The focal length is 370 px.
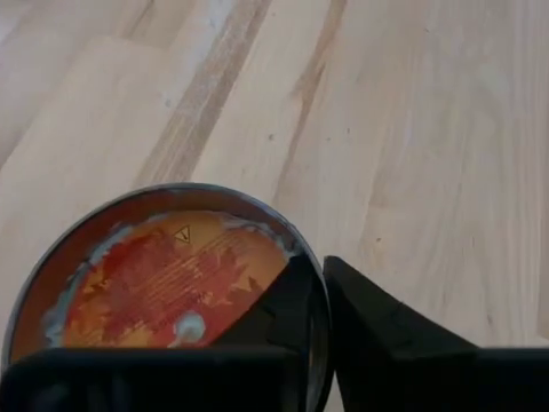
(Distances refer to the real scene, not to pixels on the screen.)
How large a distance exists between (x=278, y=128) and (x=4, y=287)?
0.153m

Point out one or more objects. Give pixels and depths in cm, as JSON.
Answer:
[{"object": "jar", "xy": [140, 286], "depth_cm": 11.7}]

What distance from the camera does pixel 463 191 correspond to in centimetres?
20.2

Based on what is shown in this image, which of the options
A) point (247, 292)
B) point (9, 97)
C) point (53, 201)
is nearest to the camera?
point (247, 292)

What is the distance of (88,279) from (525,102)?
0.850ft

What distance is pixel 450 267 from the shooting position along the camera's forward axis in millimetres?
185

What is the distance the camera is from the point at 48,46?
0.716 feet

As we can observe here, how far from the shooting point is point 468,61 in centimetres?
23.9

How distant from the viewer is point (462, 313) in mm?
177

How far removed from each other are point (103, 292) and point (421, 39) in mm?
239

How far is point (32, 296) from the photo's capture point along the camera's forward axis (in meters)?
0.110

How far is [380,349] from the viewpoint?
2.37 inches

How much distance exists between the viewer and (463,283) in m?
0.183

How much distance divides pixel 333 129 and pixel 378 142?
0.026 m

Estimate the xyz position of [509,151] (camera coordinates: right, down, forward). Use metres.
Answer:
(0.137, -0.032, 0.215)

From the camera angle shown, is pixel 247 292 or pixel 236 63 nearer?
pixel 247 292

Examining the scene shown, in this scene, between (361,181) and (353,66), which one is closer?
(361,181)

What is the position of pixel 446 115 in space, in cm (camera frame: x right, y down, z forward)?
(10.3, -5.4, 22.1)
